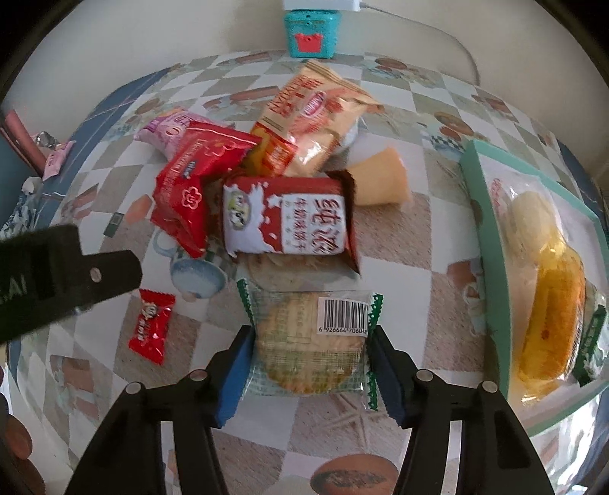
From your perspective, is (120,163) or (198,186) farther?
(120,163)

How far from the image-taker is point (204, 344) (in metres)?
0.123

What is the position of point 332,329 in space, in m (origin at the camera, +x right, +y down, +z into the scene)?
(0.011, 0.028, 0.104)

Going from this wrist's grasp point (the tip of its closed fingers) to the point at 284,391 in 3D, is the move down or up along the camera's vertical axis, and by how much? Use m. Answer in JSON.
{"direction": "down", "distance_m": 0.022}

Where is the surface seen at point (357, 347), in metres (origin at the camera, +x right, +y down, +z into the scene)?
(0.023, 0.036, 0.103)

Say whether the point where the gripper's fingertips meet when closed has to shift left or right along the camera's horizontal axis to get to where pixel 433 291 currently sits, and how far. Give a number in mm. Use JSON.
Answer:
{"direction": "right", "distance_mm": 76}

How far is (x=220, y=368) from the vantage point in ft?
0.261

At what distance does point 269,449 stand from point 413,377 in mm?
91

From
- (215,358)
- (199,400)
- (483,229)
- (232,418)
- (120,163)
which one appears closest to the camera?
(199,400)

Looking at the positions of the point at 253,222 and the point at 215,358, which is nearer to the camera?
the point at 215,358

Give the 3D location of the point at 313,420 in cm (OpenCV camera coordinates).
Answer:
(0.3, 8.3, 10.8)

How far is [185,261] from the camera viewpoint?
14.2 centimetres

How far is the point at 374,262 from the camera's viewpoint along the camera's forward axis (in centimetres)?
13.8

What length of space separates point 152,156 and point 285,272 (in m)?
0.196

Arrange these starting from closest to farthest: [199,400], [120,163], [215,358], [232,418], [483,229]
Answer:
1. [199,400]
2. [215,358]
3. [232,418]
4. [483,229]
5. [120,163]

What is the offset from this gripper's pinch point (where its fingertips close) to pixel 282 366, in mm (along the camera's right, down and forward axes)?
(-13, 9, -28)

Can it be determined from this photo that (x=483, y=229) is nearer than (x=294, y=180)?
No

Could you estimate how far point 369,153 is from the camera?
0.170m

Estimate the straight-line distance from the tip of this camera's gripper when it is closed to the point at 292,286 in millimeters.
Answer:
28

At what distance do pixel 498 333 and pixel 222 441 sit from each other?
175mm

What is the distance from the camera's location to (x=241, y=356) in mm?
91

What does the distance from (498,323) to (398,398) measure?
3.61 inches

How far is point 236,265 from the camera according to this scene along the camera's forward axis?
13.9cm

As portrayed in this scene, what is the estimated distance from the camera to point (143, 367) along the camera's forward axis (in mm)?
116

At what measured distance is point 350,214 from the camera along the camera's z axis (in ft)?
0.372

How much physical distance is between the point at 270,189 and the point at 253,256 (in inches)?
1.85

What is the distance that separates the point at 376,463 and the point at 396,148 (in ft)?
0.761
